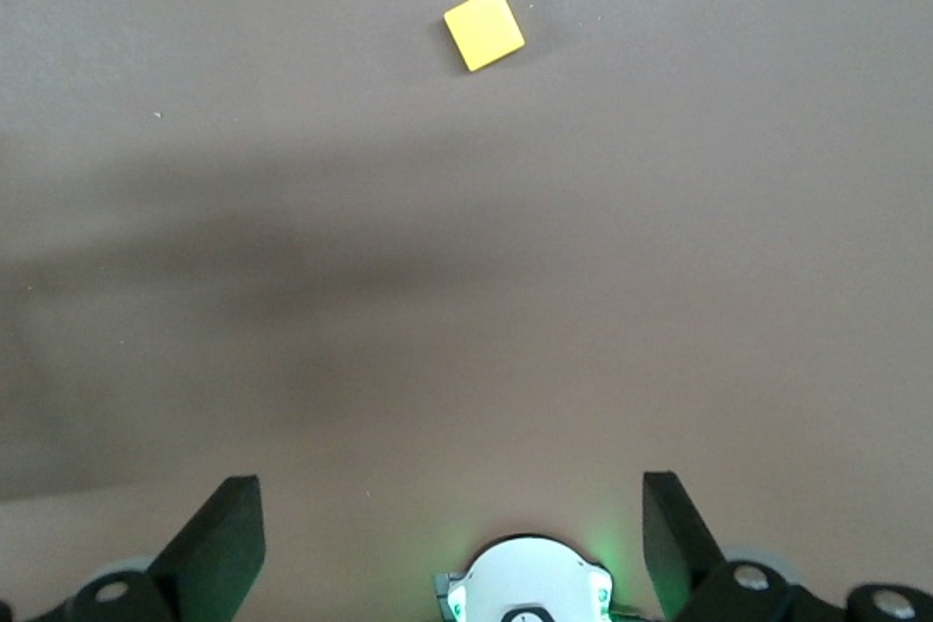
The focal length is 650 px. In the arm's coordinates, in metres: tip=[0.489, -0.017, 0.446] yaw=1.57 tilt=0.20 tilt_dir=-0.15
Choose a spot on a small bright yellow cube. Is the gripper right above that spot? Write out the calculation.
Small bright yellow cube: at (485, 32)
Going straight down, the gripper lands at: (492, 163)
Error right in the picture: about -0.003 m
Error up in the picture: about 0.114 m
Picture right, in the arm's axes = (cos(yaw), sin(yaw)) = (cos(1.57), sin(1.57)) = (0.001, 1.000)
Picture up, in the arm's axes = (-sin(yaw), cos(yaw)) = (-1.000, 0.001)
Move = error right * picture right + error up * picture up = -0.003 * (0.001, 1.000) + 0.114 * (-1.000, 0.001) = (-0.114, -0.003) m
Goal = tip + move = (0.489, -0.017) + (-0.114, -0.003) = (0.375, -0.020) m
Distance to move = sqrt((-0.114)^2 + (-0.003)^2) = 0.114 m
Lined up (within 0.02 m)? 0.114 >= 0.02, so no
